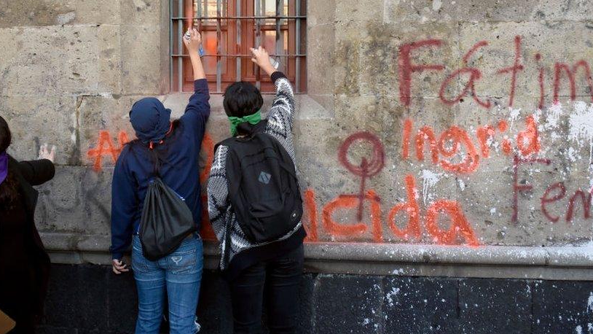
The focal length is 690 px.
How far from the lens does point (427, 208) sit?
4.60 metres

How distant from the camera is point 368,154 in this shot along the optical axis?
15.2ft

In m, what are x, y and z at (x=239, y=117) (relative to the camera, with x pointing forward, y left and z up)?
(3.96, 0.33, 0.29)

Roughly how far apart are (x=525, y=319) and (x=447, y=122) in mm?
1369

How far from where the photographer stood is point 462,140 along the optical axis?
4554 millimetres

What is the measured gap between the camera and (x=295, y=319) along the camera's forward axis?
419 cm

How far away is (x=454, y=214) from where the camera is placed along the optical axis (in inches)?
180

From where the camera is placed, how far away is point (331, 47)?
4692 millimetres

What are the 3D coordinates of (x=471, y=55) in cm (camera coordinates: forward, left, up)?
(451, -114, 73)

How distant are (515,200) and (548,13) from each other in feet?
4.03

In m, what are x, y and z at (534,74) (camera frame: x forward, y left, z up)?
(4.48, -1.54, 0.60)

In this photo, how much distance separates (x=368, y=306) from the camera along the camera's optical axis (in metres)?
4.61

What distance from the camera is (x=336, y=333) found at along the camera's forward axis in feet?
15.3

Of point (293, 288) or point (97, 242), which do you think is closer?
point (293, 288)

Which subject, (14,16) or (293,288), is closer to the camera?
(293,288)

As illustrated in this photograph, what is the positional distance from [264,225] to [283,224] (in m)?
0.11

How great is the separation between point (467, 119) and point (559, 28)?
0.82m

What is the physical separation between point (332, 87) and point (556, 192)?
1616 millimetres

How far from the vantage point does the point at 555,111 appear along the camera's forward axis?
4475mm

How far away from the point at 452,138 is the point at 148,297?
2.18 metres
